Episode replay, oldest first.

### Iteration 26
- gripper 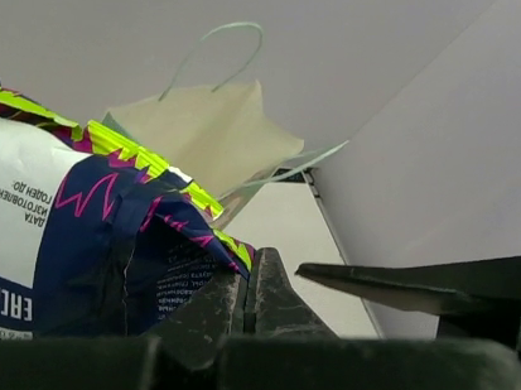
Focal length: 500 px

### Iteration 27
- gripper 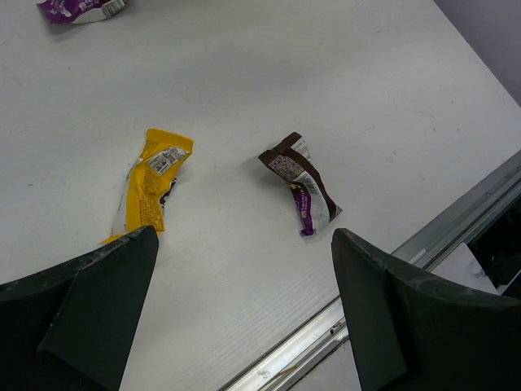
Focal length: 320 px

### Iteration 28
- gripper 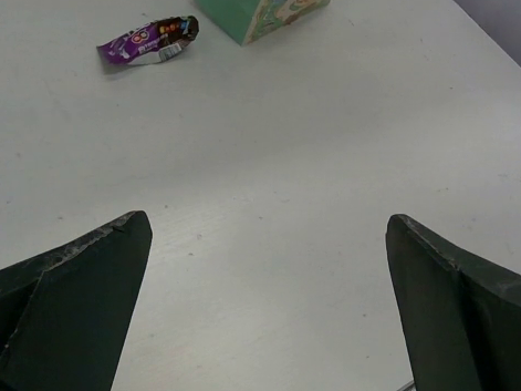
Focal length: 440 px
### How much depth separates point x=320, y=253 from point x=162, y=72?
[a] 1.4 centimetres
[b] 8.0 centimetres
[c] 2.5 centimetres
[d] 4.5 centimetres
[b]

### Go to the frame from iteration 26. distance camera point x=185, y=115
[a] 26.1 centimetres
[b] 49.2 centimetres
[b]

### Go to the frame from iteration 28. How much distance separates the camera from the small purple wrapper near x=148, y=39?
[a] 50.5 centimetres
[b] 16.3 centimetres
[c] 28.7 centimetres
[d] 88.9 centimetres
[a]

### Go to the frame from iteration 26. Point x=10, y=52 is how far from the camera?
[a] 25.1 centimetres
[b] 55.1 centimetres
[b]

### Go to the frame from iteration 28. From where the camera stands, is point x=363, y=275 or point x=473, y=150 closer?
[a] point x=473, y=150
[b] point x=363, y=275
[b]

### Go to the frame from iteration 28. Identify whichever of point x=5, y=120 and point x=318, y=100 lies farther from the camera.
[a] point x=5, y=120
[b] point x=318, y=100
[b]

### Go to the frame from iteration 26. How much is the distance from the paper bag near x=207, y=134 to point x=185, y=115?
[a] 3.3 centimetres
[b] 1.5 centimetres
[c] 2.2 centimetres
[a]

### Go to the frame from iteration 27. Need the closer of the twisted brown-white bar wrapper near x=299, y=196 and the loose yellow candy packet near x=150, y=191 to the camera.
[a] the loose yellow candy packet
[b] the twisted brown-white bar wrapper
[a]

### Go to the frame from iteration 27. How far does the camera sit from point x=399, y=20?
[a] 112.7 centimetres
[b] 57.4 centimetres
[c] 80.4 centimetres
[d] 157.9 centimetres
[b]

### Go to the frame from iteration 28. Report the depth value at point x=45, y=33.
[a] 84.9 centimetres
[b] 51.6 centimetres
[b]

